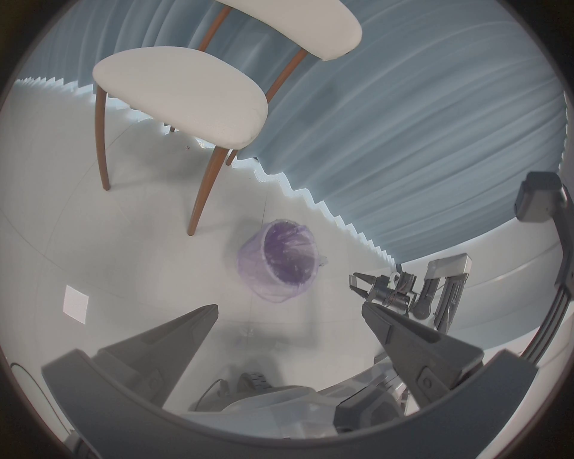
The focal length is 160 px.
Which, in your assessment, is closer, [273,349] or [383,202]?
[273,349]

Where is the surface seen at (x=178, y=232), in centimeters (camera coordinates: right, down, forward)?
(-42.1, 0.9, 53.5)

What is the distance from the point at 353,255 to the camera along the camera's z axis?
1.230 meters

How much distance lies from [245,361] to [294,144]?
1.000 m

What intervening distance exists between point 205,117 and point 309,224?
2.901 feet

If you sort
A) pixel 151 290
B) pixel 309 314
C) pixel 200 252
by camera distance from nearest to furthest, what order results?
pixel 151 290 < pixel 200 252 < pixel 309 314

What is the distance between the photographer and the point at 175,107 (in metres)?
0.165

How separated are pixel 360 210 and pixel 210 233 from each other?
0.980 m

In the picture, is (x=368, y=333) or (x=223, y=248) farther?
(x=368, y=333)

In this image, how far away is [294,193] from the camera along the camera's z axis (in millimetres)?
1058

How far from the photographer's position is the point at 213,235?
2.053 ft

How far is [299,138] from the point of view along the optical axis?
69.8cm

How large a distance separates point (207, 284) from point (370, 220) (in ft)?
3.993

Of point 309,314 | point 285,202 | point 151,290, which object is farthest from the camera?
point 285,202

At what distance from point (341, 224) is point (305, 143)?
79.7cm

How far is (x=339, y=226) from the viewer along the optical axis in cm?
126.2

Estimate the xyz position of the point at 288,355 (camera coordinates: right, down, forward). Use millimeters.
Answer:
(9, 568, 589)

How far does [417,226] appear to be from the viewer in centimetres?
117.0

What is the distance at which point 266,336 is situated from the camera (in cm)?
57.6

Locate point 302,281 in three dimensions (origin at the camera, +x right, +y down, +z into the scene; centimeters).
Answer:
(5.4, 17.0, 49.9)

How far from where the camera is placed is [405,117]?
1.599 ft

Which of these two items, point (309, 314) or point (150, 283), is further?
point (309, 314)

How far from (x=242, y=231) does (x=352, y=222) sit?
36.60 inches
